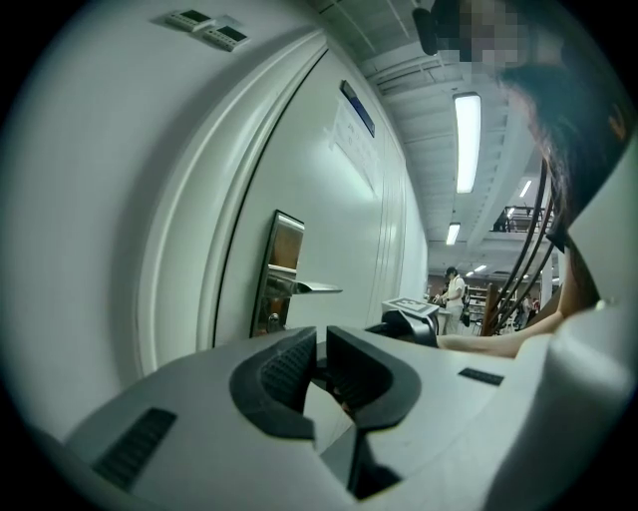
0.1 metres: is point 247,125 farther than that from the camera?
yes
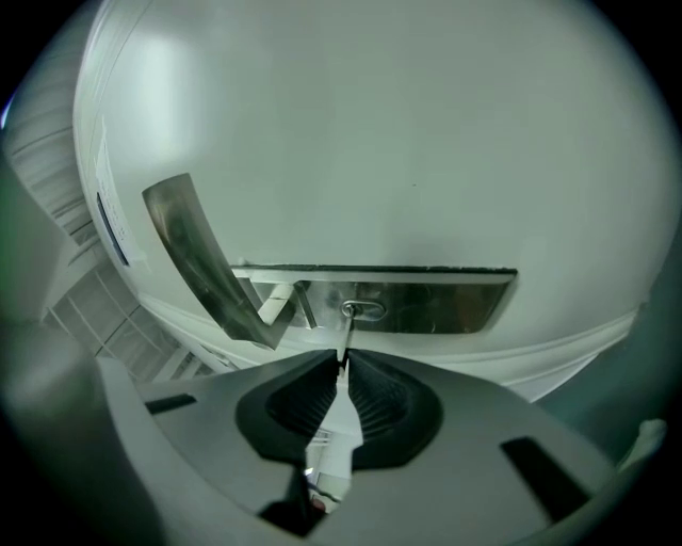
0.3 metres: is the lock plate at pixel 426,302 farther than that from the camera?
no
